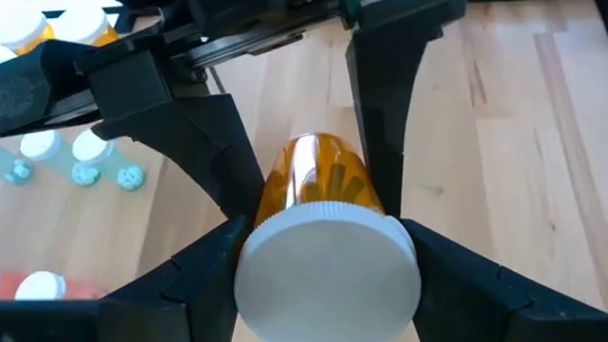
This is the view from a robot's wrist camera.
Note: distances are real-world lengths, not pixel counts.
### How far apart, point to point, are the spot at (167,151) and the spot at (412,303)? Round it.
They're about 9 centimeters apart.

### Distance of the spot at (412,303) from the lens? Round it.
Close to 9 centimeters.

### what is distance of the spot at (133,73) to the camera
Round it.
It's roughly 11 centimeters from the lens.

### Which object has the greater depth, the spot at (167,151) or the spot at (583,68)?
My answer is the spot at (583,68).

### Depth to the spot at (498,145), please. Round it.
It's about 46 centimeters away.

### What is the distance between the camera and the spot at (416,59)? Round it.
11 centimeters.

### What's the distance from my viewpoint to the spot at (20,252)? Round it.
Approximately 30 centimeters.

